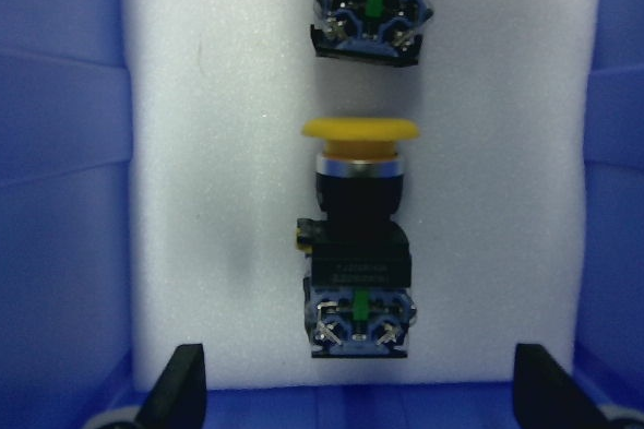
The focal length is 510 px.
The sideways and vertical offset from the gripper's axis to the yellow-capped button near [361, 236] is 0.1 cm left and 3.6 cm up.
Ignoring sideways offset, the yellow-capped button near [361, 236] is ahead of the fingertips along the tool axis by 0.8 cm.
